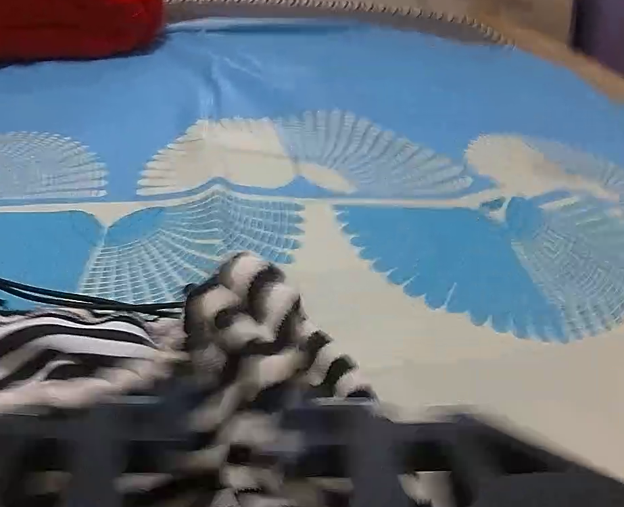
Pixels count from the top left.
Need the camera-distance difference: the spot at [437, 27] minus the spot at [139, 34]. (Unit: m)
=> It's 0.397 m deeper.
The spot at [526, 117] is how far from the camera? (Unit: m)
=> About 0.615 m.
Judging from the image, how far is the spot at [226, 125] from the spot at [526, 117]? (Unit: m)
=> Estimated: 0.398 m.
